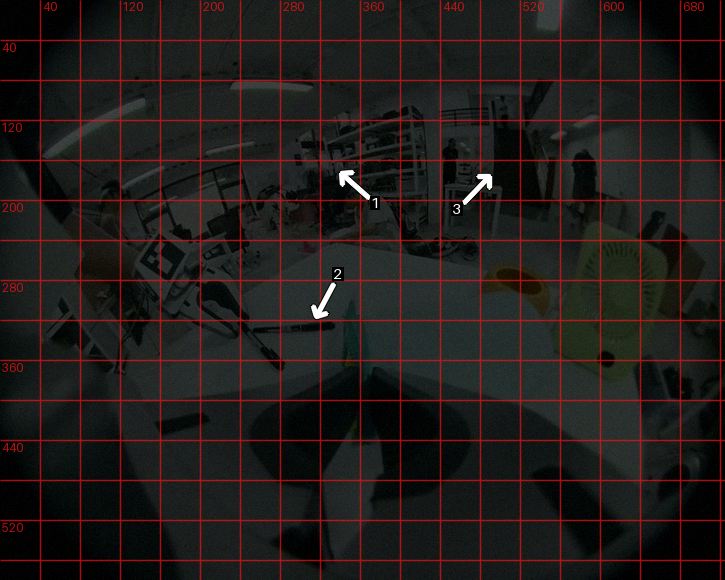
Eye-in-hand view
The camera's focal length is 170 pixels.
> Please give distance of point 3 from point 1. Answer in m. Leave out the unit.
3.55
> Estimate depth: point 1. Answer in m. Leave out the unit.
3.34
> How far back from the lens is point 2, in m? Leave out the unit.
0.27
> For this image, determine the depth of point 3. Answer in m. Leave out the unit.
3.17
